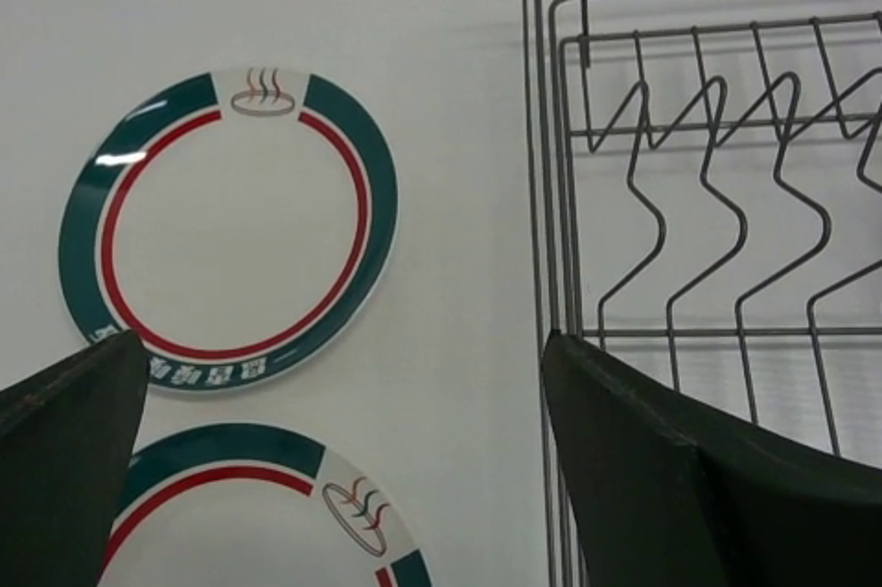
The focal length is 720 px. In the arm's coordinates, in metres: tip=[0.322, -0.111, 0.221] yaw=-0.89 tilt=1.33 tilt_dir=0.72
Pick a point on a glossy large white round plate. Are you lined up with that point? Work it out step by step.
Glossy large white round plate: at (229, 229)
Going straight down, the gripper lands at: (425, 498)
Gap right in the picture: about -0.105 m
Gap up in the picture: about 0.151 m
Picture right, in the arm's axes = (cos(yaw), sin(yaw)) = (cos(-0.89), sin(-0.89)) = (0.629, -0.777)
Picture up, in the arm's axes = (-sin(yaw), cos(yaw)) = (0.777, 0.629)
Move = gap right * picture right + gap up * picture up = -0.105 * (0.629, -0.777) + 0.151 * (0.777, 0.629) = (0.051, 0.177) m
New position = tip + move = (0.322, -0.111) + (0.051, 0.177) = (0.373, 0.066) m
Length of the move = sqrt(0.051^2 + 0.177^2) = 0.184 m
Lined up (within 0.02 m)? 0.184 >= 0.02, so no
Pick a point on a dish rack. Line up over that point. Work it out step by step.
Dish rack: at (741, 11)
Going straight down, the gripper lands at: (425, 498)
Gap right in the picture: about 0.193 m
Gap up in the picture: about 0.257 m
Picture right, in the arm's axes = (cos(yaw), sin(yaw)) = (cos(-0.89), sin(-0.89)) = (0.629, -0.777)
Picture up, in the arm's axes = (-sin(yaw), cos(yaw)) = (0.777, 0.629)
Move = gap right * picture right + gap up * picture up = 0.193 * (0.629, -0.777) + 0.257 * (0.777, 0.629) = (0.321, 0.012) m
New position = tip + move = (0.322, -0.111) + (0.321, 0.012) = (0.643, -0.099) m
Length of the move = sqrt(0.321^2 + 0.012^2) = 0.321 m
Lined up to begin with (within 0.02 m)? 0.321 >= 0.02, so no
